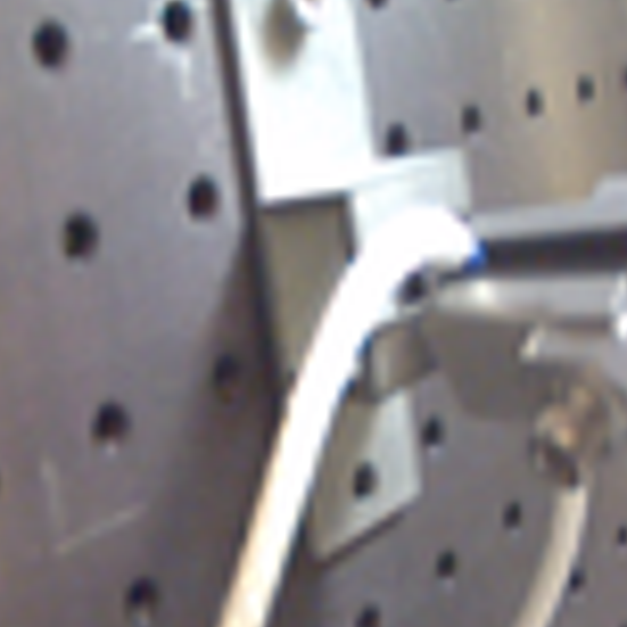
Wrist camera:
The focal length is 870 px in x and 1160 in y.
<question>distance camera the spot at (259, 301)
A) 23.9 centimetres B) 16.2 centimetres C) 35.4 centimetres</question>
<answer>B</answer>
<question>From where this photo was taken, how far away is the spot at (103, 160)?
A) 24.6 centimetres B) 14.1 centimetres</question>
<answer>B</answer>
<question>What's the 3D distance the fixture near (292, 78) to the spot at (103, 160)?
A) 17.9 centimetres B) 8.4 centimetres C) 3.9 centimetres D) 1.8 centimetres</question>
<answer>C</answer>
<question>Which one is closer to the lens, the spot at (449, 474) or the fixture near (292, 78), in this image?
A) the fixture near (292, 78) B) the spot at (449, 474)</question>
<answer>A</answer>
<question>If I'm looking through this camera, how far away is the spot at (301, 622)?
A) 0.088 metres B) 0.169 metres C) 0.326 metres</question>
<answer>B</answer>
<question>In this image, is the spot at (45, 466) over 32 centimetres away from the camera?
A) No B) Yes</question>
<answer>A</answer>
